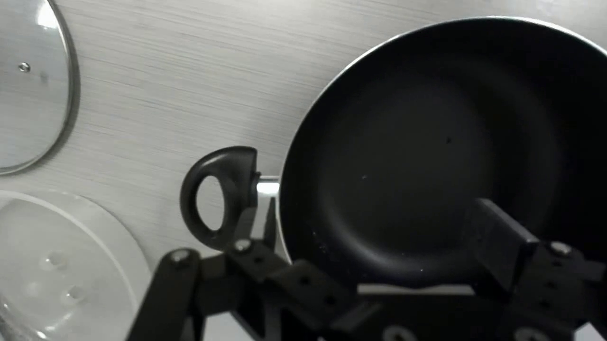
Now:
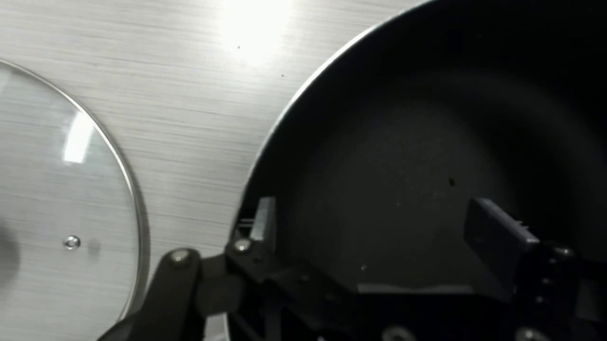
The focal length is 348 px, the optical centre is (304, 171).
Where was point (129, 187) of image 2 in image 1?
[60, 32]
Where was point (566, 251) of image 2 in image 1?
on the gripper
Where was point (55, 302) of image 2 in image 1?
[20, 112]
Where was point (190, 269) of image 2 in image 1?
on the gripper
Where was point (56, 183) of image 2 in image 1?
[12, 25]
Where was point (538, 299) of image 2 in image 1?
on the gripper
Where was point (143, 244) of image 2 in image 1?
[73, 76]
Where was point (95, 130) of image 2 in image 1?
out of view
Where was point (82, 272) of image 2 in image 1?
[35, 92]
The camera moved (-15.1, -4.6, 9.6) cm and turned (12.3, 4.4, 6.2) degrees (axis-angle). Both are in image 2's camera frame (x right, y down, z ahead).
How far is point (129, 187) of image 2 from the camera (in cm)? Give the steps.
Match in image 1: (60, 32)
Lens distortion: small
Without the rotation = (60, 32) rotated by (-12.3, -4.4, -6.2) degrees = (23, 135)
Disparity in x = 23 - 129 = -106 px
Pixels from centre = 23 - 304 = -281 px
Depth = (focal length · move right - pixels from centre · move ahead) / disparity = (348 · (-15.1) - (-281) · 9.6) / (-106) = (-5254.8 - (-2697.6)) / (-106) = -2557.2 / (-106) = 24.1 cm
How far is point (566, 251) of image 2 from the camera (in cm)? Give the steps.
Match in image 1: it moves with the camera, so can't triangulate
Depth by eye ≈ 11.5 cm
